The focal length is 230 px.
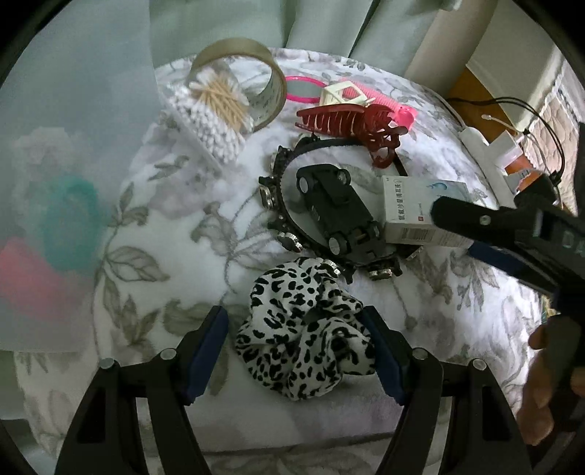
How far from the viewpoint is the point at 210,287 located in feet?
0.411

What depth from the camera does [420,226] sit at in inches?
4.80

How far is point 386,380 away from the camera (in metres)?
0.071

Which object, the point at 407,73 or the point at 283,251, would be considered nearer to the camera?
the point at 283,251

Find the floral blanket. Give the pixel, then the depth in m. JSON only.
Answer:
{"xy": [154, 234], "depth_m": 0.133}

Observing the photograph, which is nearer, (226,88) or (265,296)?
(265,296)

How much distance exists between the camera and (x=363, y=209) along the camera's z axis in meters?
0.132

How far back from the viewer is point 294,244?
0.136m

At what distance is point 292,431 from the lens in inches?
3.67

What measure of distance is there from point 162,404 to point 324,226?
116 mm

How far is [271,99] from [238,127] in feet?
0.130

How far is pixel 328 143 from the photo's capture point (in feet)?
0.584

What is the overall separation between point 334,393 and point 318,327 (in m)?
0.047

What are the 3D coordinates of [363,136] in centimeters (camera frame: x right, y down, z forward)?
(6.2, -9.9, 17.0)

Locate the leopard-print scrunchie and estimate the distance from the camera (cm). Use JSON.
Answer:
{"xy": [305, 331], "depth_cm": 9.6}

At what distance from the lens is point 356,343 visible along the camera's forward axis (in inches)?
3.31

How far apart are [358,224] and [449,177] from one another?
165 millimetres

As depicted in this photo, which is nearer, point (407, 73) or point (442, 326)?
point (442, 326)

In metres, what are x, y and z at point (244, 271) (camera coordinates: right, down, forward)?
(-0.028, 0.013, 0.131)
